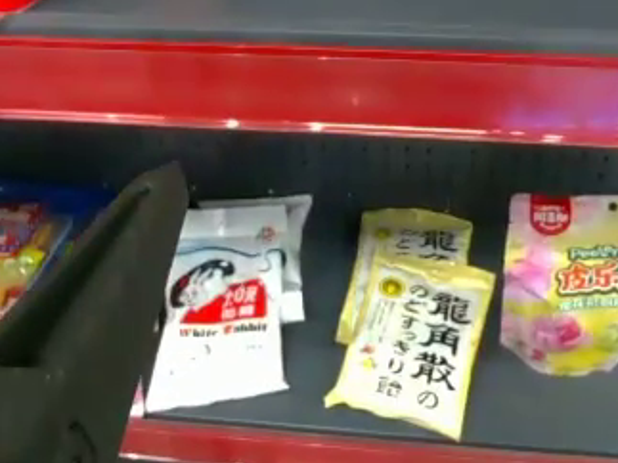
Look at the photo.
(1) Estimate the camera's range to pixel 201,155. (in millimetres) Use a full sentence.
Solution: The distance from the camera to pixel 201,155 is 771 millimetres.
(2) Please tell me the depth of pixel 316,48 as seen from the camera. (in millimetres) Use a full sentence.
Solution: Pixel 316,48 has a depth from the camera of 282 millimetres.
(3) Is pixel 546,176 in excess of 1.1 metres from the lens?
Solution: Nope.
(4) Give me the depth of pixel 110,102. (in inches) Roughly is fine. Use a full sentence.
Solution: Relative to the camera, pixel 110,102 sits at a depth of 12 inches.
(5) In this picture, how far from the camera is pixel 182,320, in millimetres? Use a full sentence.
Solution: The estimated depth of pixel 182,320 from the camera is 668 millimetres.
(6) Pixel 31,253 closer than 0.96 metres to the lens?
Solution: Yep.
